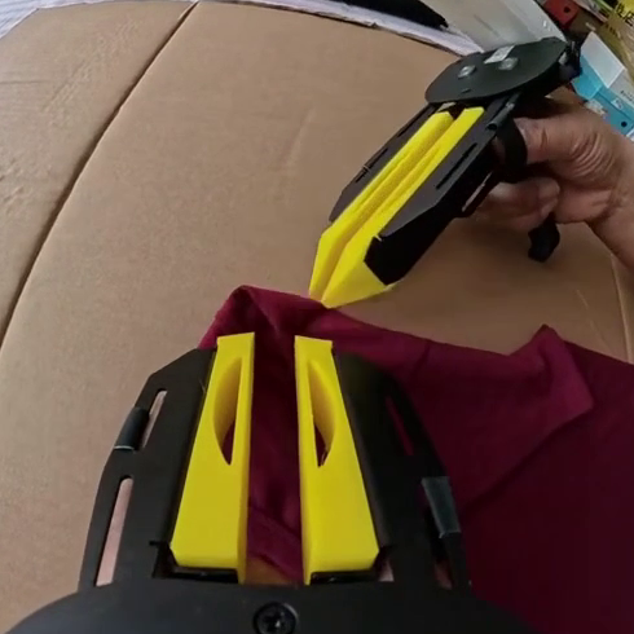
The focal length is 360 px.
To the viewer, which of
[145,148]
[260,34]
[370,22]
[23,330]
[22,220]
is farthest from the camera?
[370,22]

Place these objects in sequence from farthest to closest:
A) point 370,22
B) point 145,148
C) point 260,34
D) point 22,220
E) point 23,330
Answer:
point 370,22 → point 260,34 → point 145,148 → point 22,220 → point 23,330

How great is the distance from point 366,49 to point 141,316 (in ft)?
1.59

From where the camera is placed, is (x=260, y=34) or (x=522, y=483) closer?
(x=522, y=483)

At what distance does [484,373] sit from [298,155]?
0.26m

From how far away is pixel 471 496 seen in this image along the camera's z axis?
0.25 m

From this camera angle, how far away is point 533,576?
0.785 ft

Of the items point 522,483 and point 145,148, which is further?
point 145,148

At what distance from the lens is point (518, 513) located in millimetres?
255

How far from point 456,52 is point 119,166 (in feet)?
1.88

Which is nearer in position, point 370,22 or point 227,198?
point 227,198

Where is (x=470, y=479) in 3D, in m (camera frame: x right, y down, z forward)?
(0.121, 0.121, 0.251)

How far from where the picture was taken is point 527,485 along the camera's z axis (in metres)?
0.26

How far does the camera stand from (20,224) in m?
0.26

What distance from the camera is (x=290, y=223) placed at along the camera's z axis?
1.028 feet

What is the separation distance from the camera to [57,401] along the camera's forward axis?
0.22m

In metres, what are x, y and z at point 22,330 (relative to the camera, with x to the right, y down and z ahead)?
(-0.232, 0.008, 0.228)

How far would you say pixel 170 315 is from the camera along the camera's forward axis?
0.858 feet

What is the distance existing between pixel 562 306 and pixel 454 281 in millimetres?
144

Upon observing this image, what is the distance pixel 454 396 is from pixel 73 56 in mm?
607

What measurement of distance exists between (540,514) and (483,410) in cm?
11.7

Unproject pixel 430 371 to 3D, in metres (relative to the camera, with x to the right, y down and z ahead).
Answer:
(0.084, 0.039, 0.262)

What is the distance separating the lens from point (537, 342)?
0.984ft
